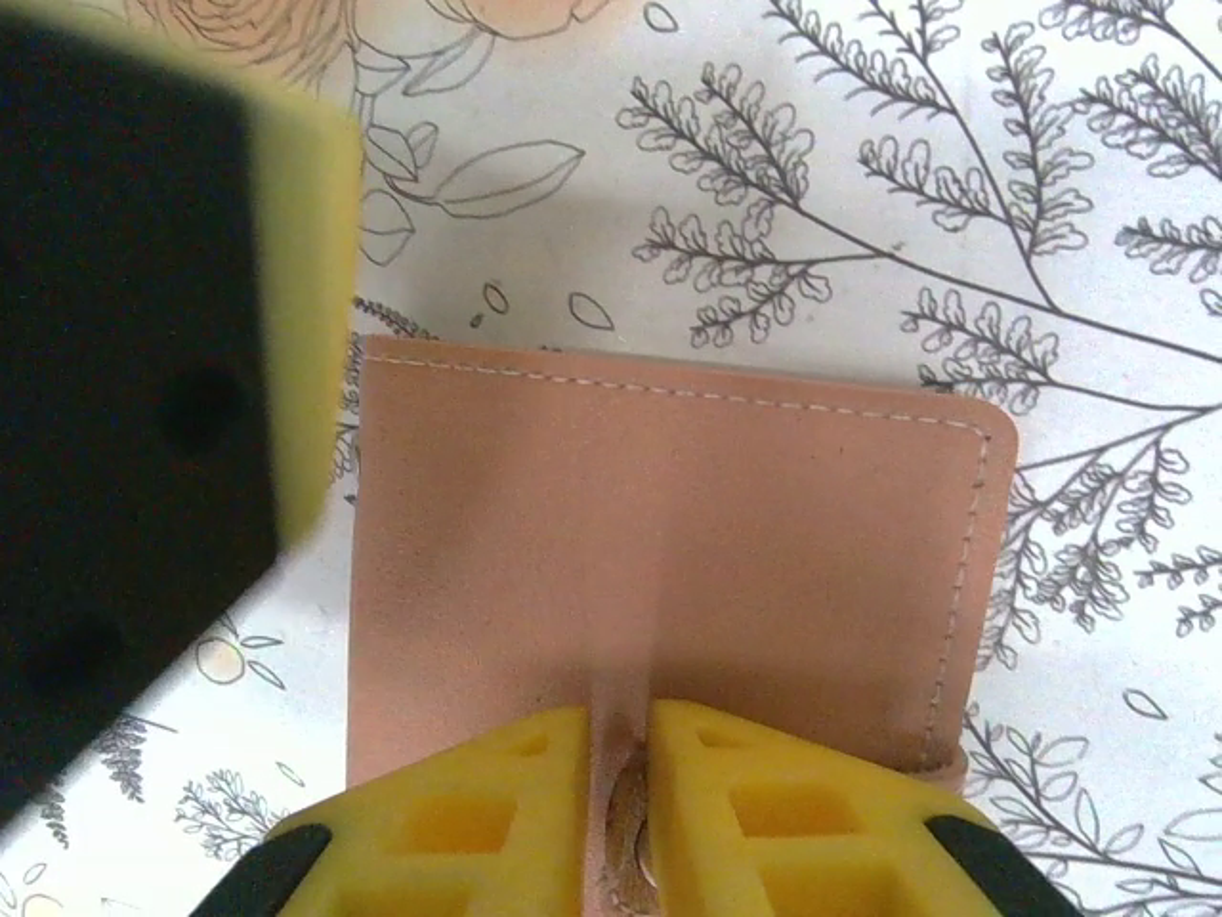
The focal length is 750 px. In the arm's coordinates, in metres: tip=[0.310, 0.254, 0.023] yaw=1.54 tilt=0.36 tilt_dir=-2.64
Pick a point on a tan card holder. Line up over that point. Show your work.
Tan card holder: at (604, 533)
Spot straight below the gripper: (633, 721)
Offset right in the picture: about -0.004 m
Offset up in the picture: about 0.025 m
Picture right, in the arm's axes = (cos(yaw), sin(yaw)) = (cos(1.54), sin(1.54)) = (0.031, 1.000)
Picture up, in the arm's axes = (-sin(yaw), cos(yaw)) = (-1.000, 0.031)
Move = offset right * picture right + offset up * picture up = -0.004 * (0.031, 1.000) + 0.025 * (-1.000, 0.031) = (-0.025, -0.003) m
Goal = tip + move = (0.310, 0.254) + (-0.025, -0.003) = (0.285, 0.251) m
Length of the move = sqrt((-0.025)^2 + (-0.003)^2) = 0.025 m
Lined up to begin with (within 0.02 m)? 0.025 >= 0.02, so no
